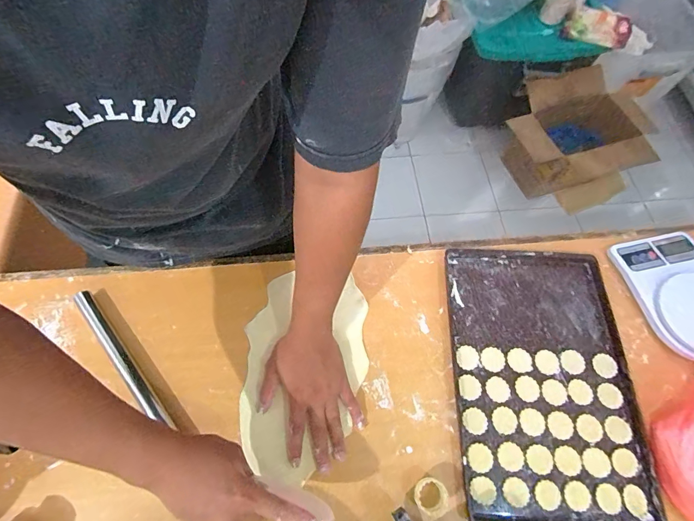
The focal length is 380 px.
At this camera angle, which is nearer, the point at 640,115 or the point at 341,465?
the point at 341,465

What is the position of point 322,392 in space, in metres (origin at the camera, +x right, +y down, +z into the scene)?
(-0.034, 0.175, 0.501)

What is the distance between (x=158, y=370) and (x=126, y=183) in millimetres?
336

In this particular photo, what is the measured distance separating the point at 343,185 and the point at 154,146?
165 mm

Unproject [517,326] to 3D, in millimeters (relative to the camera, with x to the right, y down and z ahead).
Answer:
(255, 99, 583)

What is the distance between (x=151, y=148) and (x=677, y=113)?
2390 mm

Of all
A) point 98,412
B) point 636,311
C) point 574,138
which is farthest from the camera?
point 574,138

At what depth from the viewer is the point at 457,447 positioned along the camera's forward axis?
51.6 cm

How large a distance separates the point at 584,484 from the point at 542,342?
183 mm

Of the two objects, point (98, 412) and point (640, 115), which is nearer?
point (98, 412)

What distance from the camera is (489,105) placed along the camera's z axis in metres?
1.576

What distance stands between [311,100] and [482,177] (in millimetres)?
1505

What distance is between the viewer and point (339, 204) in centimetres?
36.9

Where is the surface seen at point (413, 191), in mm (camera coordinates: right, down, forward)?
(270, -283, 1565)

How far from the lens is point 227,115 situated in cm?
27.8

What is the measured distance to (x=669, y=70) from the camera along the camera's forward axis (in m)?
1.583

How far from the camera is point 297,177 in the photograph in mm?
400

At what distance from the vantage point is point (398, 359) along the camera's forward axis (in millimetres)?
559

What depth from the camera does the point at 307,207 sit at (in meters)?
0.408

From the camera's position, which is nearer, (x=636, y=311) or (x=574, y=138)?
(x=636, y=311)

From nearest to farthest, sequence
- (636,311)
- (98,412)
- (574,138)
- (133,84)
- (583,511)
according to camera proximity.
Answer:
(133,84)
(98,412)
(583,511)
(636,311)
(574,138)

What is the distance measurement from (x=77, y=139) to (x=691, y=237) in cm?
85.1

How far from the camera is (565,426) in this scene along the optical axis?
53.8 cm
